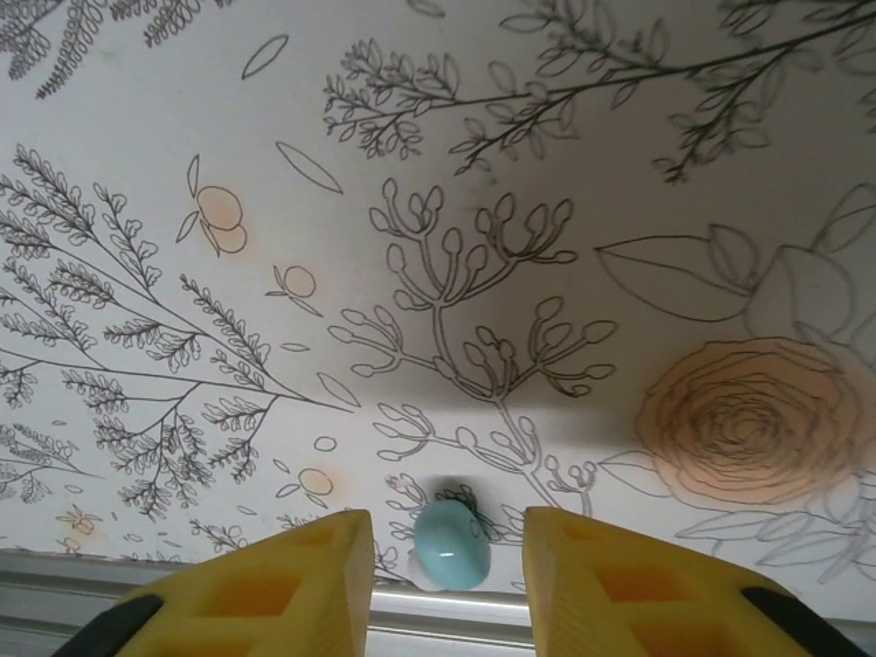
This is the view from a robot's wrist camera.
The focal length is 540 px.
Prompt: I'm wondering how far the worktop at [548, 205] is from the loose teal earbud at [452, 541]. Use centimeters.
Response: 7.4 centimeters.

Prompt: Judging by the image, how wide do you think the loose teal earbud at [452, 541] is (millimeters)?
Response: 17 millimeters.

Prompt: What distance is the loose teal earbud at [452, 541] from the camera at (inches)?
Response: 4.6 inches.

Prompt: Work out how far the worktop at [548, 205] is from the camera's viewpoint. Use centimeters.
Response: 8.7 centimeters.

